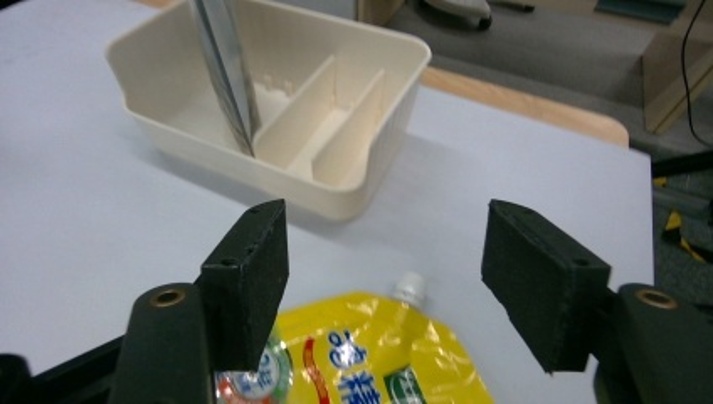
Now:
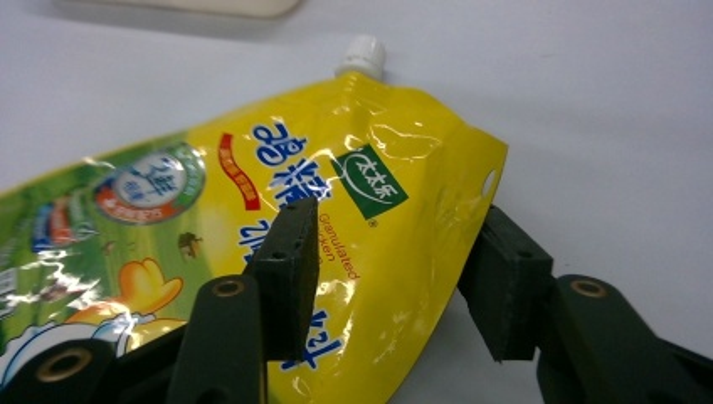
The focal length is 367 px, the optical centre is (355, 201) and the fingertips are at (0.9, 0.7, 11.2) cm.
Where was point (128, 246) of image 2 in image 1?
out of view
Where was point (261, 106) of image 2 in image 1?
[333, 310]
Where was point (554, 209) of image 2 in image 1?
out of view
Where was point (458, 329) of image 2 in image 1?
out of view
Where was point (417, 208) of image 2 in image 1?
out of view
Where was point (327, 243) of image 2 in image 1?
out of view
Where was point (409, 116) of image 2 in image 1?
[439, 348]
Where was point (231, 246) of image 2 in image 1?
out of view
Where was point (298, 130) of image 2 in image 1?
[360, 341]
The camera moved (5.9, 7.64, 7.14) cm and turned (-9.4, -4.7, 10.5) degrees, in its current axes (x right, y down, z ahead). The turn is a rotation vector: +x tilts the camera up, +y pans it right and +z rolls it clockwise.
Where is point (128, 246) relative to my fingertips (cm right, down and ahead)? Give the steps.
Match in image 1: out of view, so can't triangulate
Depth by eye: about 13.5 cm
Right of the camera = (x - centre x) * depth / focal length = (128 - 355) * 13.5 / 367 = -8.4 cm
Down from the camera = (y - centre y) * depth / focal length = (246 - 201) * 13.5 / 367 = 1.7 cm
From the fingertips = (right, down, depth) - fingertips = (-8.4, 1.7, 13.5) - (0.9, 0.7, 11.2) = (-9.3, 1.0, 2.3) cm
Is that point where the fingertips would close? no
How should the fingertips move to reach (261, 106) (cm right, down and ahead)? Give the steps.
Match in image 1: (333, 310)
Lens distortion: small
Corrected for the turn = (333, 310) rotated by (9.4, 4.7, -10.5) degrees = (377, 247)
Parallax in y = 247 - 106 = 141 px
Pixels from centre = 247 - 201 = 46 px
Depth = (focal length * move down - pixels from centre * move ahead) / parallax = (367 * 7.64 - 46 * 7.14) / 141 = (2803.88 - 328.44) / 141 = 2475.44 / 141 = 17.6 cm
Right of the camera = (x - centre x) * depth / focal length = (261 - 355) * 17.6 / 367 = -4.5 cm
Down from the camera = (y - centre y) * depth / focal length = (106 - 201) * 17.6 / 367 = -4.6 cm
From the fingertips = (right, down, depth) - fingertips = (-4.5, -4.6, 17.6) - (0.9, 0.7, 11.2) = (-5.4, -5.3, 6.4) cm
Is that point where the fingertips would close? no
